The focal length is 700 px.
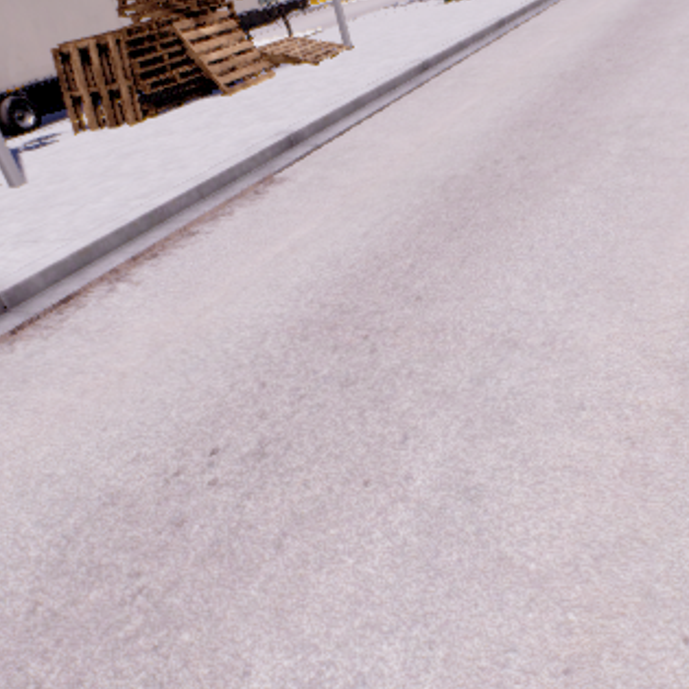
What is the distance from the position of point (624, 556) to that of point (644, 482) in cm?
43

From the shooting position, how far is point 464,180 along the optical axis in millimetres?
7249

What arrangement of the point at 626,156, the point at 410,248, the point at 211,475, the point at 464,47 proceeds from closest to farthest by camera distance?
the point at 211,475 → the point at 410,248 → the point at 626,156 → the point at 464,47

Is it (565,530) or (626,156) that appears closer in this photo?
(565,530)

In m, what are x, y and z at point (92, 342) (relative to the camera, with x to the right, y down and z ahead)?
(-1.99, -0.03, 5.98)

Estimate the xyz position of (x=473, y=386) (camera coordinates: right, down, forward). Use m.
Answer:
(0.75, 0.23, 3.89)

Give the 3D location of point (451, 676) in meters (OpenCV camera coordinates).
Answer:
(0.38, 1.14, 2.40)

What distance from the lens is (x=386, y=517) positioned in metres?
3.19

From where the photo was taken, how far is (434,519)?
308 cm

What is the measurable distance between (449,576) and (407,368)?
1667mm

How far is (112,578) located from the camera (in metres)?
3.38

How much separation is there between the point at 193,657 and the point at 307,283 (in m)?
3.52

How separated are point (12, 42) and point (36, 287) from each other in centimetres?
1706

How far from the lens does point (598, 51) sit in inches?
466

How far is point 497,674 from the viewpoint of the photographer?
7.73ft

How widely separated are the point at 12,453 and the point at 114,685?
229 centimetres

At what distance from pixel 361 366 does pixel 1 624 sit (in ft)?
7.37

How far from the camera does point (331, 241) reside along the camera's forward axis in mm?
6637

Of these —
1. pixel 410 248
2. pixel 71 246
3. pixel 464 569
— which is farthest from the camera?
pixel 71 246

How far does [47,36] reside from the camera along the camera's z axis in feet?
71.5

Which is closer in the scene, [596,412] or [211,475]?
[596,412]

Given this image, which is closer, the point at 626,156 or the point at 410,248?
the point at 410,248

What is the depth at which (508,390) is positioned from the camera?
3.76 meters
